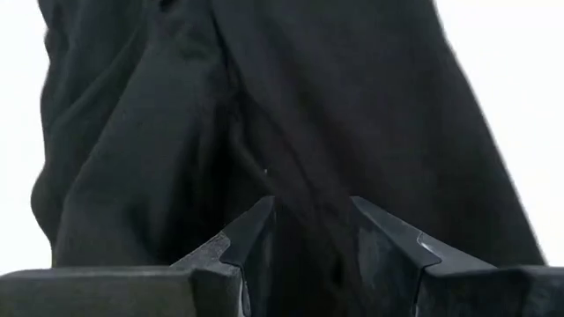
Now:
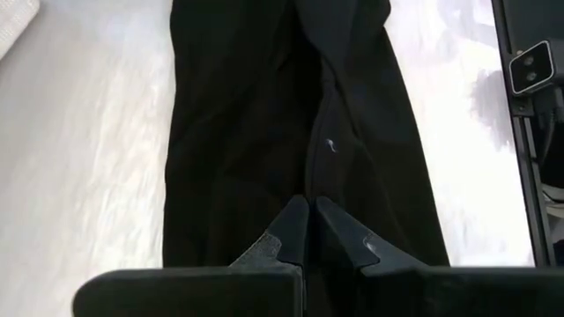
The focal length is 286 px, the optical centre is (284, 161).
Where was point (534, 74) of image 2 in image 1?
out of view
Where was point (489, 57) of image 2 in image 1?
out of view
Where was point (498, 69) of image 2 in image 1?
out of view
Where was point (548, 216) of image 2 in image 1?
out of view
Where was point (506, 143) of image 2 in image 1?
out of view
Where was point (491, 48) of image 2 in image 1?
out of view
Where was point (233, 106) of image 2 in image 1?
[107, 82]
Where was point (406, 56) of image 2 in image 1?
out of view
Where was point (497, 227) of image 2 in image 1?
out of view
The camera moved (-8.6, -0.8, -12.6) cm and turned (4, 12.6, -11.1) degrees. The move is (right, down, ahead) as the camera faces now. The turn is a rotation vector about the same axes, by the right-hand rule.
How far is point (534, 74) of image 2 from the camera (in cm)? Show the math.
Same point in image 1: out of view, so can't triangulate
Estimated depth ~ 30.2 cm
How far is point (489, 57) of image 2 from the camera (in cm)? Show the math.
Same point in image 1: out of view, so can't triangulate
Estimated depth ~ 34.9 cm
